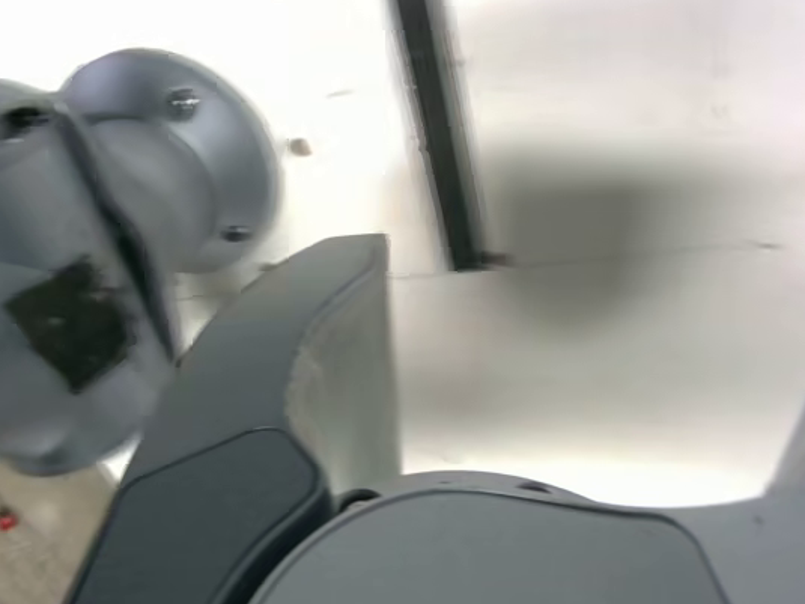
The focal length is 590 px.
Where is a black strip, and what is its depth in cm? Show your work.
Location: (426, 9)
Edges: (413, 104), (458, 96)
Span in the image = sqrt((458 - 413)^2 + (104 - 96)^2) = 46 px
Actual span: about 1.8 cm
Depth = focal length * actual span / span in the image = 590 * 1.8 / 46 = 23.1 cm
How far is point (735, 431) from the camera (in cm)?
30.9
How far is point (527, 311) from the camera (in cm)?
28.7
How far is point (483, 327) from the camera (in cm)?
29.8
